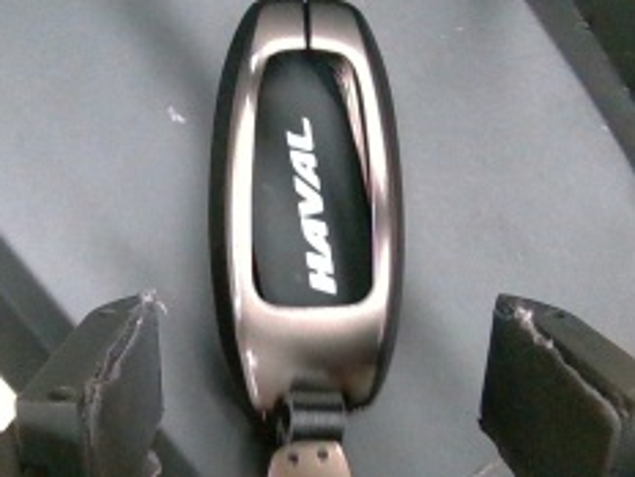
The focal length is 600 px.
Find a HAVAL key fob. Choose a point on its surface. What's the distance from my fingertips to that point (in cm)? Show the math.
Where the fingertips would meet: at (322, 363), depth ≈ 11.2 cm
HAVAL key fob: at (307, 174), depth ≈ 12.3 cm
Ahead = object depth - fingertip depth = 12.3 - 11.2 = 1.1 cm
Right of the fingertips ≈ -0.2 cm
Down from the fingertips ≈ -3.8 cm
Total distance = √(ahead² + right² + down²) = √(1.1² + (-0.2)² + (-3.8)²) = 4.0 cm
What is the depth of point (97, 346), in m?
0.083
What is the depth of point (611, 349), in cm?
8.2
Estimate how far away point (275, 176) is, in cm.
12.2
